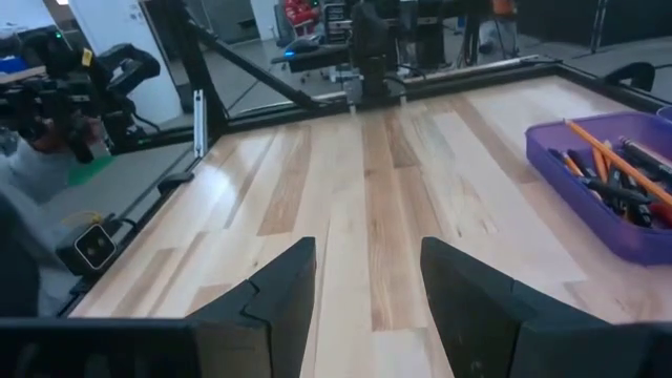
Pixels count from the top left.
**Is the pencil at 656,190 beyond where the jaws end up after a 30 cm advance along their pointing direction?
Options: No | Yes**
No

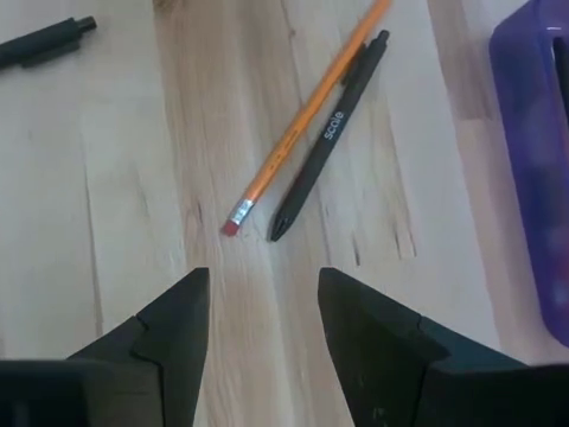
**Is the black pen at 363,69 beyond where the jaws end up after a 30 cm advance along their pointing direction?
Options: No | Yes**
No

